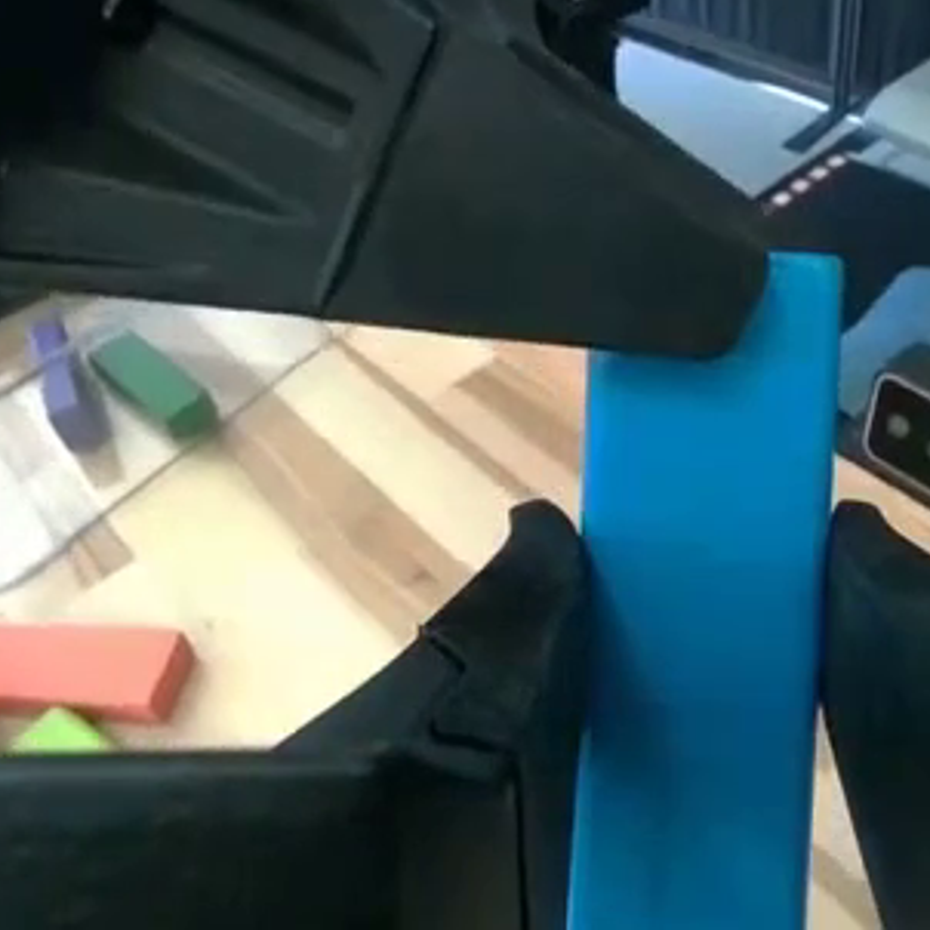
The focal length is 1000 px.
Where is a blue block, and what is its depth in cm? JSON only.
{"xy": [709, 435], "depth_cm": 9.4}
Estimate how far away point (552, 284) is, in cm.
9.2
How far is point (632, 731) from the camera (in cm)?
9.3
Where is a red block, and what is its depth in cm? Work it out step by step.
Position in the image: (7, 669)
Edges: (53, 707), (58, 627)
Span in pixels = √((58 - 53)² + (707 - 627)²) = 80 px
Real span ≈ 2.9 cm
Distance from the camera = focal length · real span / span in pixels = 1000 · 2.9 / 80 = 36.2 cm
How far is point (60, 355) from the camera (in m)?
0.48
